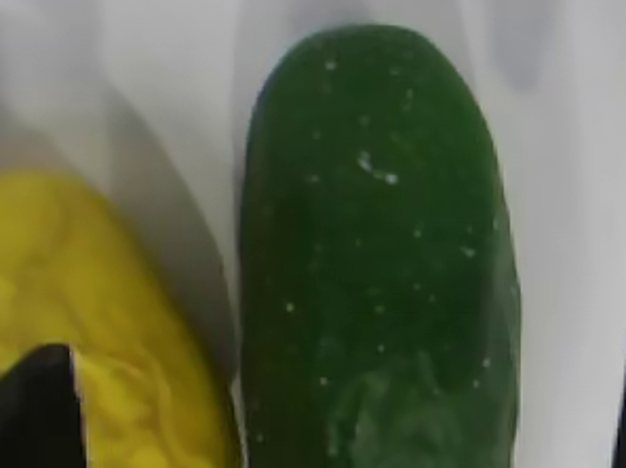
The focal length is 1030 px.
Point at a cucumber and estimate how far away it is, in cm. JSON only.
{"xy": [372, 403], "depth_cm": 13.4}
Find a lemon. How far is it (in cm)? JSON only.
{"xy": [140, 443], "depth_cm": 14.6}
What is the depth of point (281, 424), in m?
0.14
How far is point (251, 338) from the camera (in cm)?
14.8
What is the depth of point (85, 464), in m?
0.12
